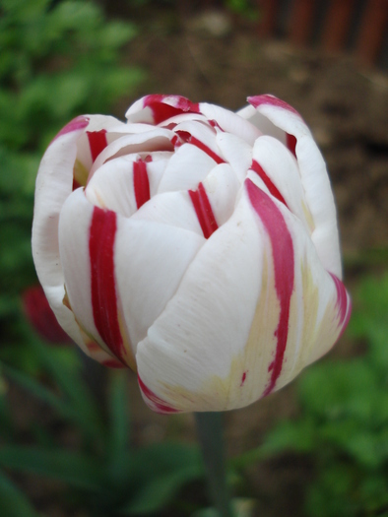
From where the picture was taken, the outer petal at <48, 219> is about 19.8cm away.
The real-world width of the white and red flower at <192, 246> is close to 7.7cm.
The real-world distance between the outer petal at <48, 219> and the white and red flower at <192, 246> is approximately 3.9cm.
